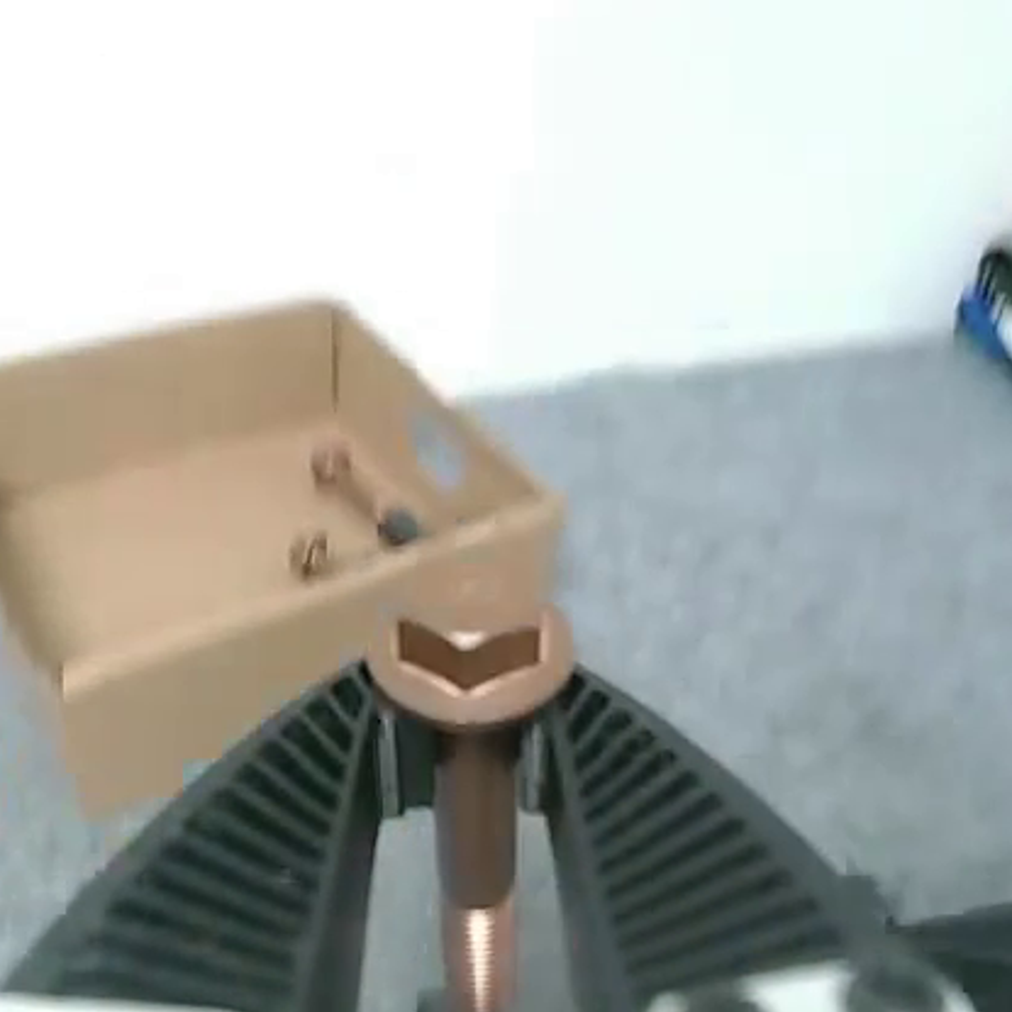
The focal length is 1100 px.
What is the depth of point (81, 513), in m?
0.482
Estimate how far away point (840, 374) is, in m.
0.675
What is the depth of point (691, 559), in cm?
51.2
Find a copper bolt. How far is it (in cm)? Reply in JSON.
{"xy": [471, 662], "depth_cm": 11.4}
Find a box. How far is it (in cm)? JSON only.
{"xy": [135, 491], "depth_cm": 49.9}
